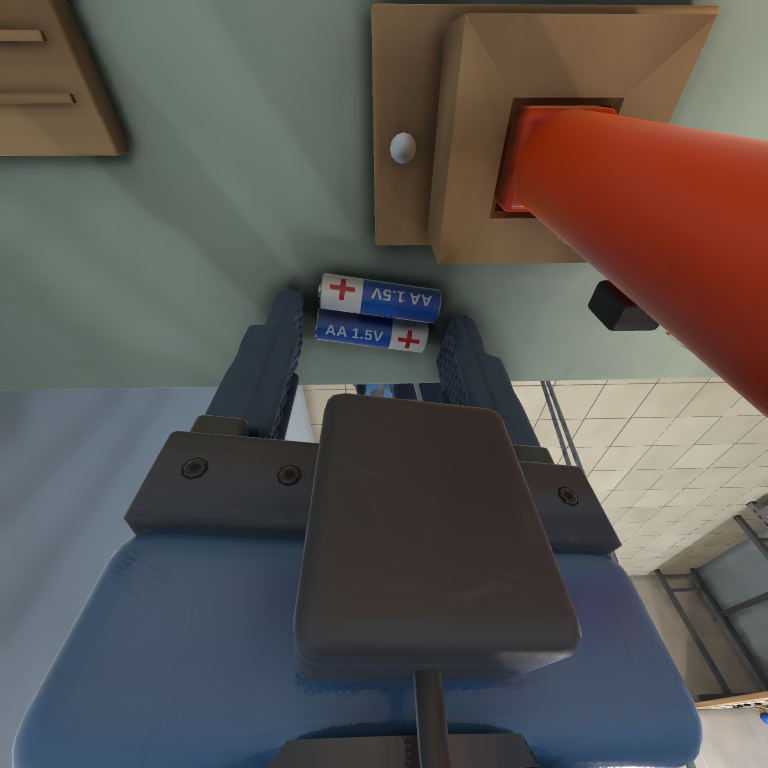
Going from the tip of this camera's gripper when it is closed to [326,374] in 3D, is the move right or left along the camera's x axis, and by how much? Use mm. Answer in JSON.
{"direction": "left", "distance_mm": 26}

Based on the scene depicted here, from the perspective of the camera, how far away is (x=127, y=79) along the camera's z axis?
0.100 meters

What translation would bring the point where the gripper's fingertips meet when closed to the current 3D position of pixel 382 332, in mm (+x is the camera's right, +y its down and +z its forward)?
(3, 3, -9)

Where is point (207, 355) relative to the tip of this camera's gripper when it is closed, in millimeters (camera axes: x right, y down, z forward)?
(-84, 11, 13)

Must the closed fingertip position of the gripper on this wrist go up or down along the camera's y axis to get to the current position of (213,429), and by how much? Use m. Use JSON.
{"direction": "down", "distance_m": 0.036}

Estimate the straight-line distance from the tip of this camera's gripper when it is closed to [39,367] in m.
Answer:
0.172

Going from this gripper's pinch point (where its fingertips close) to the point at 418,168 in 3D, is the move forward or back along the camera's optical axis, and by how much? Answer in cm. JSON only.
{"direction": "back", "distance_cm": 4.7}

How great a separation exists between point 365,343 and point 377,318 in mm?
12

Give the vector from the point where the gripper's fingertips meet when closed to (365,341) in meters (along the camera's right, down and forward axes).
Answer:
(-0.004, 0.006, -0.007)

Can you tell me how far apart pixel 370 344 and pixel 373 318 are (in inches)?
0.45

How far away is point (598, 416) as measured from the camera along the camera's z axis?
143.1 cm

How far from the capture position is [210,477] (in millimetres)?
64

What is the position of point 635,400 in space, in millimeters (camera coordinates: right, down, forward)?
(1019, 67, 1370)

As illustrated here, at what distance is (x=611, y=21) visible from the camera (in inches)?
2.75

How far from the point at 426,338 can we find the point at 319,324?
0.047 meters

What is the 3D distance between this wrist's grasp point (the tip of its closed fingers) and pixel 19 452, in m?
0.310

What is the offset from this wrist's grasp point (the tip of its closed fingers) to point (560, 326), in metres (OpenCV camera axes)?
(0.089, -0.003, 0.007)

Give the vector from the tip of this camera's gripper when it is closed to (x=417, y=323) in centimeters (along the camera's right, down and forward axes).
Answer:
(1.9, -0.2, -0.5)

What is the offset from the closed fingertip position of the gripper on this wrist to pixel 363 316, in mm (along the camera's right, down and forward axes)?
(-5, -4, -8)

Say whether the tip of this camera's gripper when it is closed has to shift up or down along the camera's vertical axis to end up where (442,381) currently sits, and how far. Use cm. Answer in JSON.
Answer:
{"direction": "down", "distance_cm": 2.4}
